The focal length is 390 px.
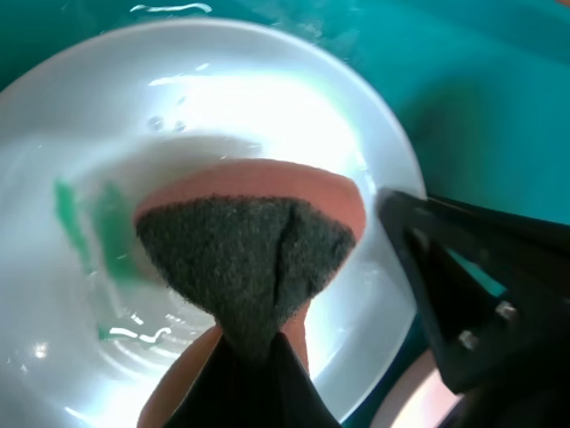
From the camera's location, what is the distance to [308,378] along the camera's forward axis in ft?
0.233

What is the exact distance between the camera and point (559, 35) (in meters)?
0.192

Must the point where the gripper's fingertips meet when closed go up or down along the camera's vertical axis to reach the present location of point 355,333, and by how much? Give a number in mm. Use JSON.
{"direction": "down", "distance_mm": 25}

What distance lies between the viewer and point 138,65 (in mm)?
126

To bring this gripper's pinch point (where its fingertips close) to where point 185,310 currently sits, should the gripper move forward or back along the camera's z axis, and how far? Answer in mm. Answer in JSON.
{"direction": "forward", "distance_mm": 62}

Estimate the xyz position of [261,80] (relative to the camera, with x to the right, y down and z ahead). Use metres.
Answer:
(-0.009, -0.050, 0.144)

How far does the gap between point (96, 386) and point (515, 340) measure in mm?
156

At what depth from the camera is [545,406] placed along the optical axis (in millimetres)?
123

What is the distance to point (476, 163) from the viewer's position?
202mm

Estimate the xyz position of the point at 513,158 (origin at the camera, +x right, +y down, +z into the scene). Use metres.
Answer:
(0.118, -0.029, 0.210)

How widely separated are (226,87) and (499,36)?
12.8 cm

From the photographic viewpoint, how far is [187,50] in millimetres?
130

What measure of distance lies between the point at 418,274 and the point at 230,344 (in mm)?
103

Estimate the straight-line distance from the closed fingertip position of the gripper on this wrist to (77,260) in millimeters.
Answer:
83

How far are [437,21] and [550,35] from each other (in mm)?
62

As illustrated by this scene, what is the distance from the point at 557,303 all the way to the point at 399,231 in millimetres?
61

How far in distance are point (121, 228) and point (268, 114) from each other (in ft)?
0.234

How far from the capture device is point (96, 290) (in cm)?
14.4

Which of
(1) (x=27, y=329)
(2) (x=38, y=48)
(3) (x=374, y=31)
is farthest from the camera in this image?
(3) (x=374, y=31)

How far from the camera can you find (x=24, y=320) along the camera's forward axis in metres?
0.137

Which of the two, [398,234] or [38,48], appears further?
[398,234]

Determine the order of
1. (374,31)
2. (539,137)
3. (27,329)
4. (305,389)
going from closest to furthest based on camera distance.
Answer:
(305,389)
(27,329)
(374,31)
(539,137)

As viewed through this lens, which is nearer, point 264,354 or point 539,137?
point 264,354

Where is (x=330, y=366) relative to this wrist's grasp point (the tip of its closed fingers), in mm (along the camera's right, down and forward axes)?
(31, 42, 98)

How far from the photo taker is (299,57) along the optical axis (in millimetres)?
144

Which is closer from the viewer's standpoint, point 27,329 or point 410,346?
point 27,329

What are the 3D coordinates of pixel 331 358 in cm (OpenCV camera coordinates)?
(2.3, 7.1, 19.3)
